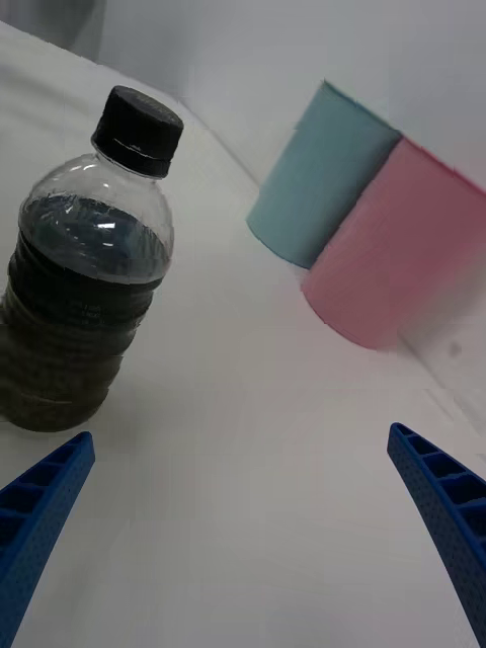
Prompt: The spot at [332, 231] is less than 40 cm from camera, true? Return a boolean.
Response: False

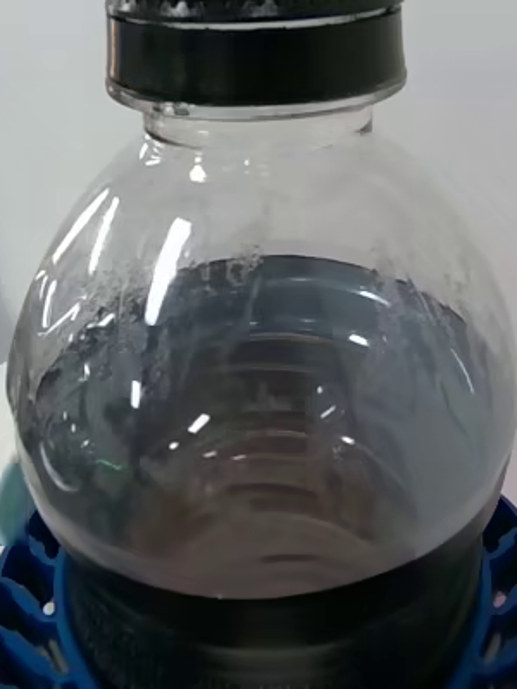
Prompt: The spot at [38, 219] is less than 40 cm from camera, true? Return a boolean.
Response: False

